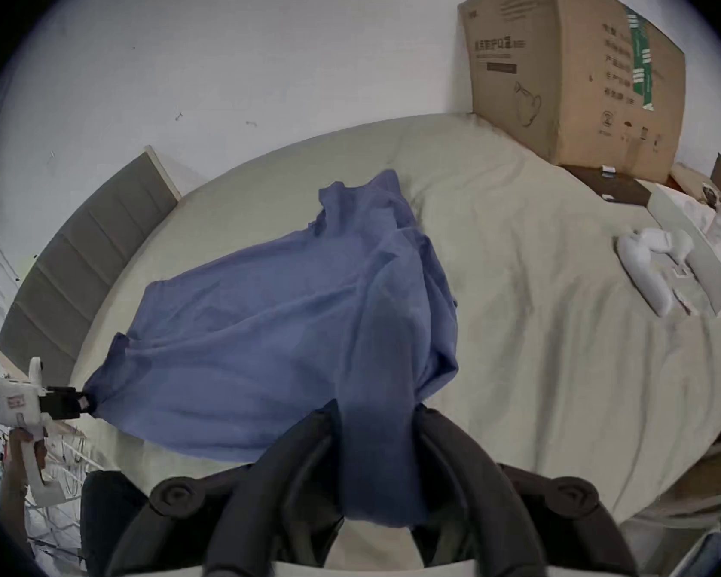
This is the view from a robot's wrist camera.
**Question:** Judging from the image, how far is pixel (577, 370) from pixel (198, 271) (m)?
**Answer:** roughly 0.557 meters

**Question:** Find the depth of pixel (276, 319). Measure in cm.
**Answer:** It's 25.3 centimeters away.

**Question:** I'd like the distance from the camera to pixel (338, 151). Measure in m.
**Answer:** 0.644 meters.

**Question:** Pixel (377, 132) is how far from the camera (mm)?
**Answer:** Roughly 720 millimeters.

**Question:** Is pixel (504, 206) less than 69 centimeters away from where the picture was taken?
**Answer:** yes

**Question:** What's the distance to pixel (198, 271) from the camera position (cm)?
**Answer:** Approximately 39.0 centimeters.

